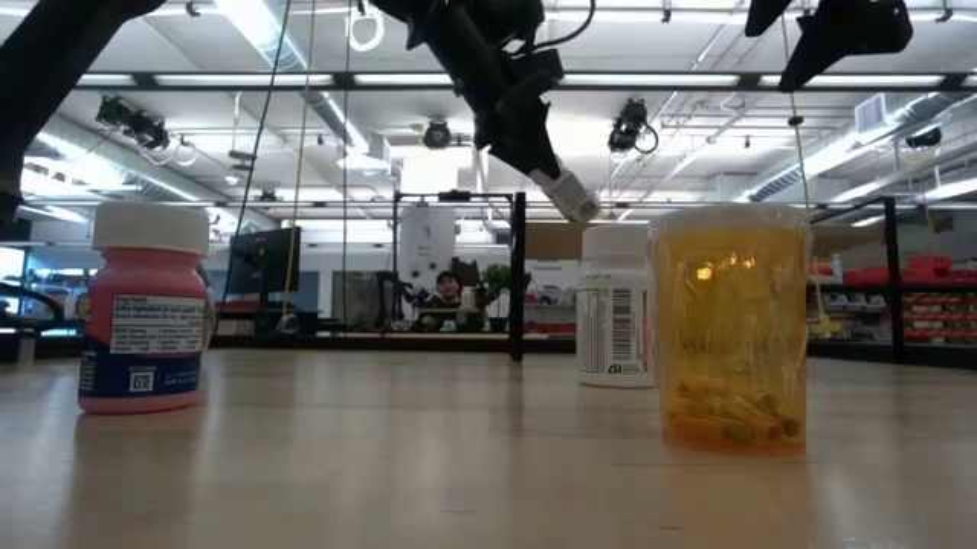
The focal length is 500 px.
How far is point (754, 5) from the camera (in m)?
0.317
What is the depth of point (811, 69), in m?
0.345
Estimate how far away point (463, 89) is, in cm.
53.7
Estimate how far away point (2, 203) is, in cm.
40.7
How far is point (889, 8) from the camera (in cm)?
35.8
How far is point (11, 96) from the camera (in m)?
0.388
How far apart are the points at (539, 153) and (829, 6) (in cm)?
26.6
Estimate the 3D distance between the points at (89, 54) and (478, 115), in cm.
35.6
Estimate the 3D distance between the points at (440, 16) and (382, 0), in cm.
6.8
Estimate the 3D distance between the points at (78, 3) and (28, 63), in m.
0.064
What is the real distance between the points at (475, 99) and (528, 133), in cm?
6.9
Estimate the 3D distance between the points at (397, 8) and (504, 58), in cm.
12.6
